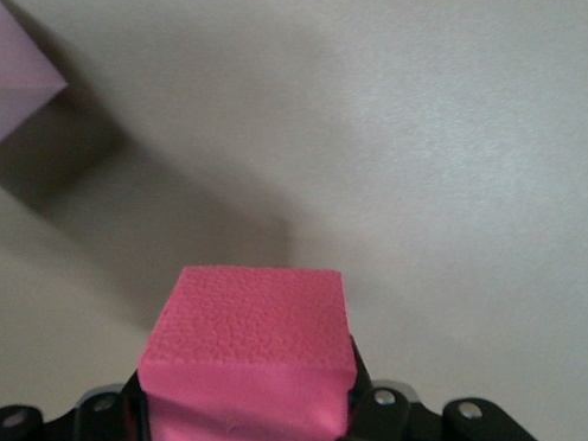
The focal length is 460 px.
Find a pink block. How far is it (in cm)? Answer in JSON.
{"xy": [248, 372], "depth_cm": 12.0}
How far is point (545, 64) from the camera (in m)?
0.188
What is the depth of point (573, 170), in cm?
19.7
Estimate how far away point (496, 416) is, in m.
0.103
